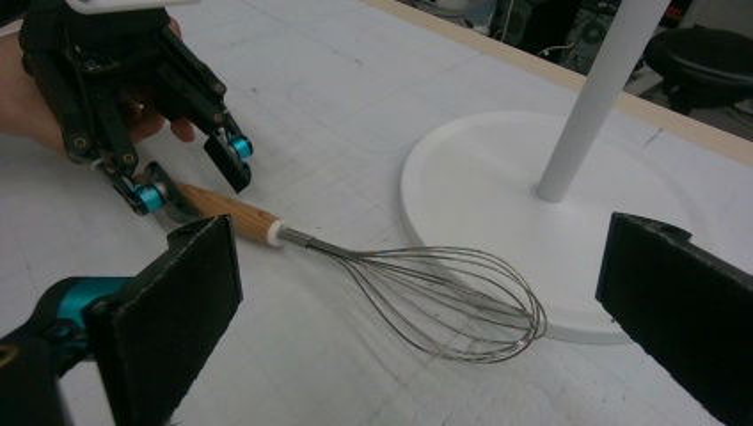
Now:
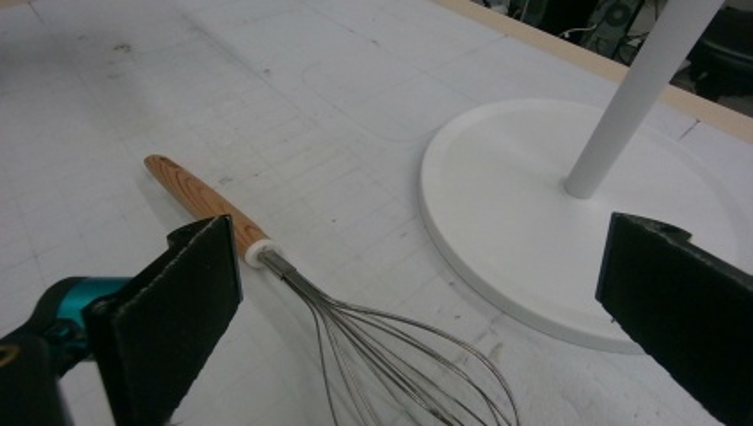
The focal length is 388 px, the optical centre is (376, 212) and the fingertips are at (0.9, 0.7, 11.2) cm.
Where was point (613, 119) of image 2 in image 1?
[576, 125]
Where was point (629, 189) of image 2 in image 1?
[598, 192]
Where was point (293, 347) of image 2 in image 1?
[287, 341]
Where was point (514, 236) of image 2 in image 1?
[489, 239]
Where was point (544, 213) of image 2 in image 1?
[517, 217]
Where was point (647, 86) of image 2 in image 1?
[605, 93]
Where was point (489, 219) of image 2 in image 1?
[465, 223]
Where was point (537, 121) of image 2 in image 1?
[510, 132]
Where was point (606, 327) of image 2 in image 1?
[578, 320]
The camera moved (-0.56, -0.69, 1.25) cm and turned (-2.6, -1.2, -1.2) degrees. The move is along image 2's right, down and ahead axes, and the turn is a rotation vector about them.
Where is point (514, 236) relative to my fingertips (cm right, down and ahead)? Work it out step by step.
In image 1: (489, 239)
Lens distortion: small
With the camera's turn undone = (489, 239) rotated by (2.6, 1.2, 1.2) degrees = (497, 224)
Shift in x = 497 − 514 = -17 px
Pixels from centre = 497 − 376 = 121 px
Depth = (focal length × move right − pixels from centre × move ahead) / shift = (388 × (-0.56) − 121 × 1.25) / (-17) = (-217.28 − 151.25) / (-17) = -368.53 / (-17) = 21.7 cm
Right of the camera = (x − centre x) × depth / focal length = (514 − 376) × 21.7 / 388 = 7.7 cm
Down from the camera = (y − centre y) × depth / focal length = (236 − 212) × 21.7 / 388 = 1.3 cm
Offset = (right, down, depth) − fingertips = (7.7, 1.3, 21.7) − (0.9, 0.7, 11.2) = (6.8, 0.6, 10.5) cm
Between the fingers? no
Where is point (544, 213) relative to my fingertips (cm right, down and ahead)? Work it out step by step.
In image 1: (517, 217)
Lens distortion: small
With the camera's turn undone = (517, 217) rotated by (2.6, 1.2, 1.2) degrees = (526, 202)
Shift in x = 526 − 544 = -18 px
Pixels from centre = 526 − 376 = 150 px
Depth = (focal length × move right − pixels from centre × move ahead) / shift = (388 × (-0.56) − 150 × 1.25) / (-18) = (-217.28 − 187.5) / (-18) = -404.78 / (-18) = 22.5 cm
Right of the camera = (x − centre x) × depth / focal length = (544 − 376) × 22.5 / 388 = 9.7 cm
Down from the camera = (y − centre y) × depth / focal length = (213 − 212) × 22.5 / 388 = 0.1 cm
Offset = (right, down, depth) − fingertips = (9.7, 0.1, 22.5) − (0.9, 0.7, 11.2) = (8.8, -0.6, 11.3) cm
Between the fingers? no
